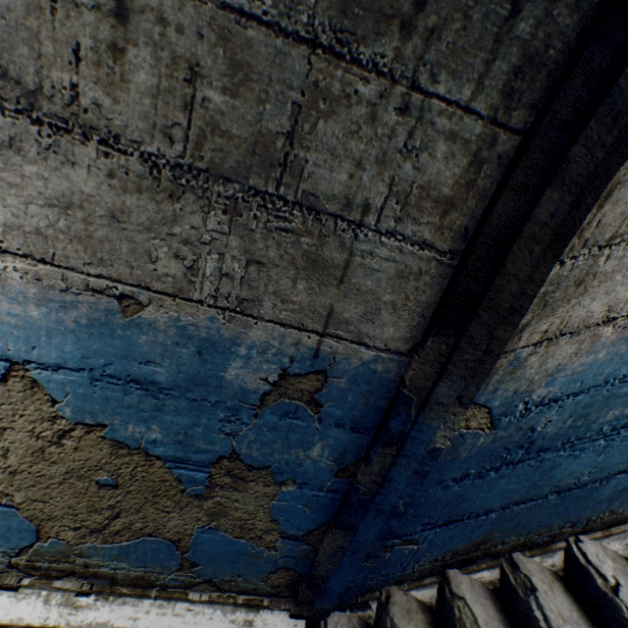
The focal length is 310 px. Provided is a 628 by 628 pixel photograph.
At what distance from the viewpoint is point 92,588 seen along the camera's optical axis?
4.47 feet

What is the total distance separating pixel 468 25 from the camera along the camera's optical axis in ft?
2.20

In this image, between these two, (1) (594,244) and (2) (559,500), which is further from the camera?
(2) (559,500)

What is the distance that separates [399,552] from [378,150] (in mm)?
1666

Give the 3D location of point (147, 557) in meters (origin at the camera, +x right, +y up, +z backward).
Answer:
(-0.71, -1.04, -1.33)

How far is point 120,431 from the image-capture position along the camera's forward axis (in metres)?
1.07

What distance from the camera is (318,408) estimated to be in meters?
1.09

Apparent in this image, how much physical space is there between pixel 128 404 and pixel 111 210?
61cm

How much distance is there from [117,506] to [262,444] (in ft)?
2.07

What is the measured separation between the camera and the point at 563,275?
96 centimetres

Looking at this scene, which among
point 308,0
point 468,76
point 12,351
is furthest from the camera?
point 12,351

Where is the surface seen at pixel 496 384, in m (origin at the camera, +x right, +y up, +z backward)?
(0.64, -0.25, -1.11)

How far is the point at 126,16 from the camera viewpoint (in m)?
0.65

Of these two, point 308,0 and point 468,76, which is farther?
point 468,76

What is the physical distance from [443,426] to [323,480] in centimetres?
51

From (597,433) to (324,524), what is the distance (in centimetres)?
116

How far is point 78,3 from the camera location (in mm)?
640

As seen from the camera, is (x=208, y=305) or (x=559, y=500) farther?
(x=559, y=500)

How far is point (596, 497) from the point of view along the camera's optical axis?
4.57 feet

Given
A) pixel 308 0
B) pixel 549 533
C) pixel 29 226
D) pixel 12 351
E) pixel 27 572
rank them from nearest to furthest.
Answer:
pixel 308 0, pixel 29 226, pixel 12 351, pixel 27 572, pixel 549 533

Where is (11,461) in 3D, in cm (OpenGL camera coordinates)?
(-105, -51, -109)

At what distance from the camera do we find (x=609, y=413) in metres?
1.20

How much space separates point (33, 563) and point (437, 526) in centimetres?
171
